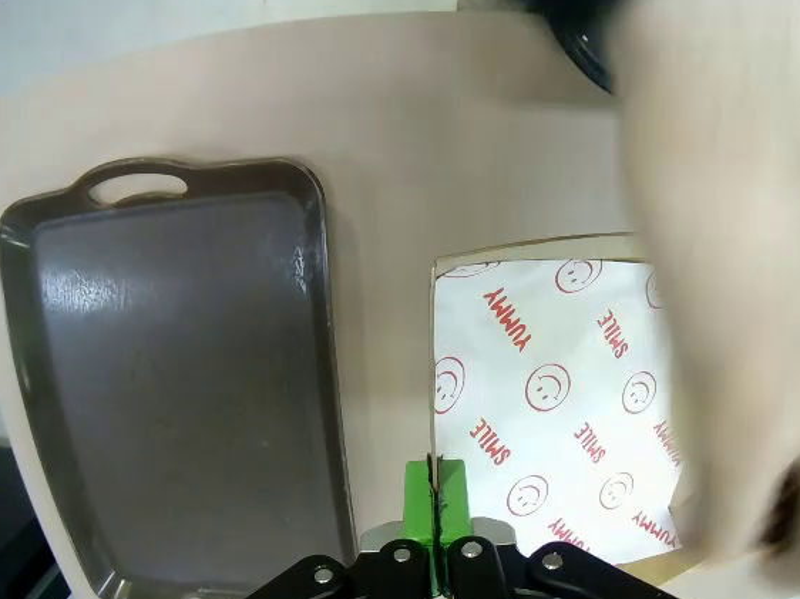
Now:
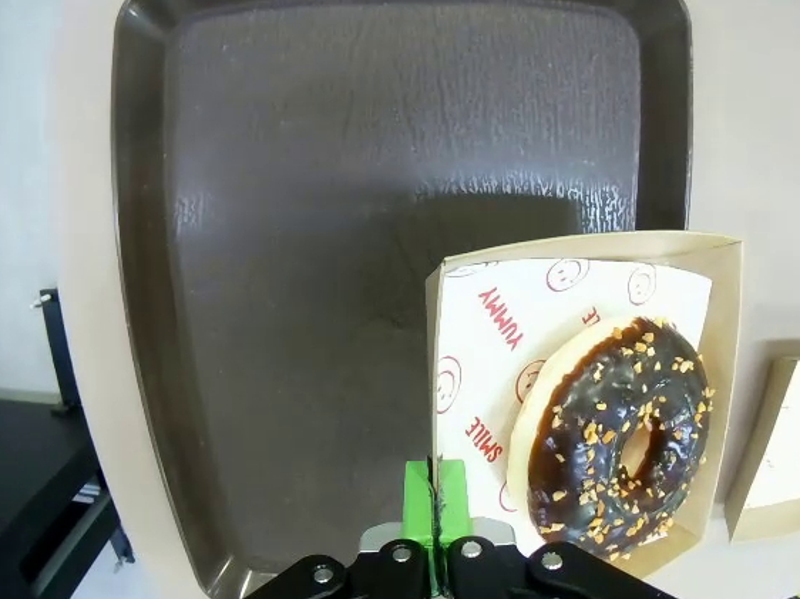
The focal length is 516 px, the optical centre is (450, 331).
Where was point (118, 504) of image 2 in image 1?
[47, 536]
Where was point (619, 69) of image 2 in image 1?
[291, 239]
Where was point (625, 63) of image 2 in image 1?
[295, 234]
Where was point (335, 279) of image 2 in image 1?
[135, 398]
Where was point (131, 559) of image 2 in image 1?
hidden
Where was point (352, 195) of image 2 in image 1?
[135, 346]
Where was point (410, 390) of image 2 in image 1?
[190, 469]
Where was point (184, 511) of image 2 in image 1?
[76, 539]
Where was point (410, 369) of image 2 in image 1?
[187, 455]
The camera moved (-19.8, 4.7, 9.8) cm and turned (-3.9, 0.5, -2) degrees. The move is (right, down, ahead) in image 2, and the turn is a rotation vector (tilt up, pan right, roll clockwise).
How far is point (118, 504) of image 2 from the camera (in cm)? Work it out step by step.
Same point in image 1: (47, 536)
Lens distortion: too large to triangulate
Depth ~ 30.1 cm
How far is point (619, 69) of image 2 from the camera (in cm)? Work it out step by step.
Same point in image 1: (291, 239)
Lens distortion: too large to triangulate
Depth ~ 23.5 cm
